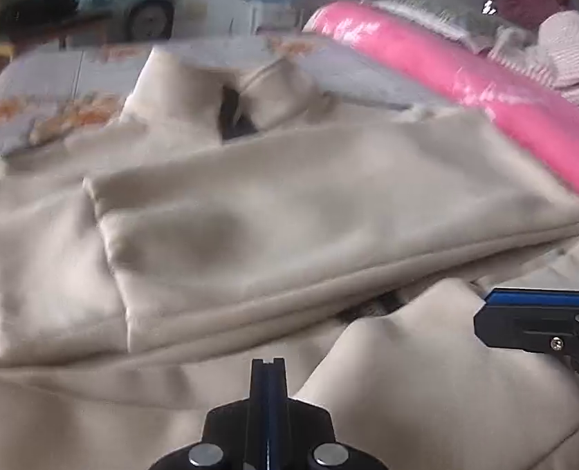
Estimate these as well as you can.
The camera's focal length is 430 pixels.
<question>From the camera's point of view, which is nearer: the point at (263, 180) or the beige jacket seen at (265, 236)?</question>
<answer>the beige jacket seen at (265, 236)</answer>
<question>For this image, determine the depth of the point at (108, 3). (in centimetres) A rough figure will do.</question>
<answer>164 cm</answer>
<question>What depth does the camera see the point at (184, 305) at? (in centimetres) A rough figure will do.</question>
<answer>18 cm</answer>
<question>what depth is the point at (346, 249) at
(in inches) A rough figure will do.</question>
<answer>9 in</answer>
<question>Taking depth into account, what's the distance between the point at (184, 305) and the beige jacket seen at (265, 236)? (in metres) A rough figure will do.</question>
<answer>0.08 m</answer>
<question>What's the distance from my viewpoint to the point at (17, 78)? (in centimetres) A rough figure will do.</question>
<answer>48 cm</answer>
